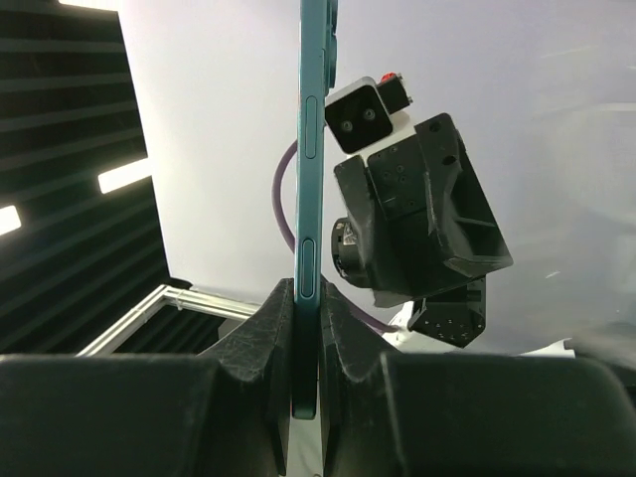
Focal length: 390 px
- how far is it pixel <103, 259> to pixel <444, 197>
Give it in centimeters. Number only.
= 265.7
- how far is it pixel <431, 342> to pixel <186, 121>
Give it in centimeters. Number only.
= 60.2
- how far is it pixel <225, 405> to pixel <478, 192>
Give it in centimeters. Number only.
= 21.9
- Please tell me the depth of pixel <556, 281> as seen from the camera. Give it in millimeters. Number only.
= 674
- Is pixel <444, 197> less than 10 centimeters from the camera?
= No
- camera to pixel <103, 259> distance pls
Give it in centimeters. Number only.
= 244.7
